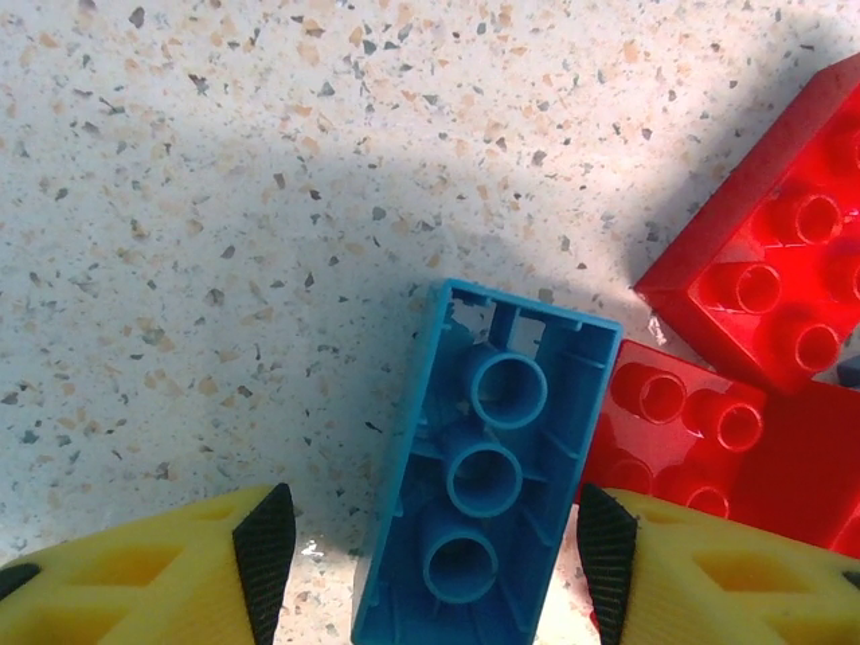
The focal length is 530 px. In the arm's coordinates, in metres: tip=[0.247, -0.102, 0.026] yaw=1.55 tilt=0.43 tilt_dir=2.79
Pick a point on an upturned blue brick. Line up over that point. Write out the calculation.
Upturned blue brick: pixel (470, 497)
Spot straight below the gripper: (437, 513)
Error right in the picture ≈ 0.005 m
Error up in the picture ≈ 0.004 m
Picture right, in the arm's axes = (cos(yaw), sin(yaw)) = (cos(1.55), sin(1.55)) = (0.021, 1.000)
Picture up, in the arm's axes = (-sin(yaw), cos(yaw)) = (-1.000, 0.021)
Move = error right × picture right + error up × picture up = 0.005 × (0.021, 1.000) + 0.004 × (-1.000, 0.021) = (-0.004, 0.005) m
New position = tip + move = (0.247, -0.102) + (-0.004, 0.005) = (0.243, -0.097) m
Length of the move = √((-0.004)² + 0.005²) = 0.006 m
Lined up to begin with (within 0.02 m)? 0.006 < 0.02, so yes
